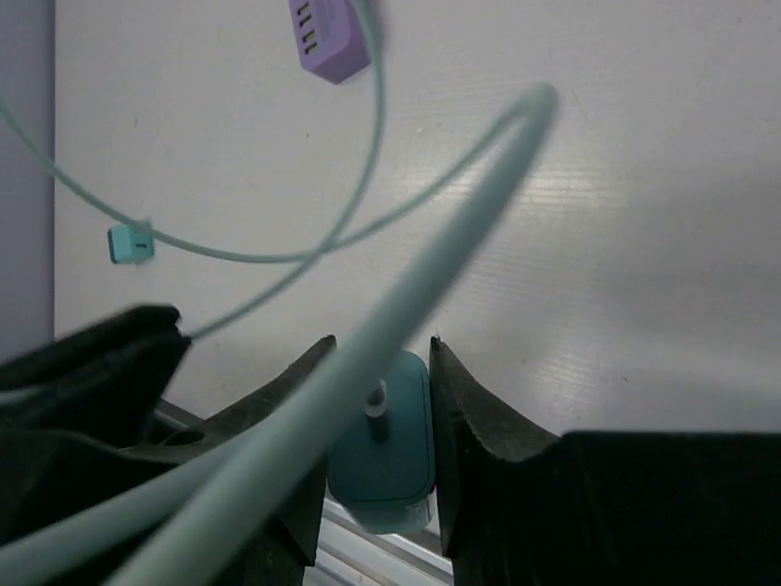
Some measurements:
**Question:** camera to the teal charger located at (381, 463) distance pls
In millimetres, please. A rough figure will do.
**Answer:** 113 millimetres

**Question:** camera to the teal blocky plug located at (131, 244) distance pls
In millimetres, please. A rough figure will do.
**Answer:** 515 millimetres

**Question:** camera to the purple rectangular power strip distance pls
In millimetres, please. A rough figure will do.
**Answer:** 333 millimetres

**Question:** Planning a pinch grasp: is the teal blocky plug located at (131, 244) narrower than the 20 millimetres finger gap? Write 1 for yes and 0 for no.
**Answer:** 0

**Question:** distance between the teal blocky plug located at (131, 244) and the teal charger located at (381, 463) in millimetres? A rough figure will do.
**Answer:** 502 millimetres

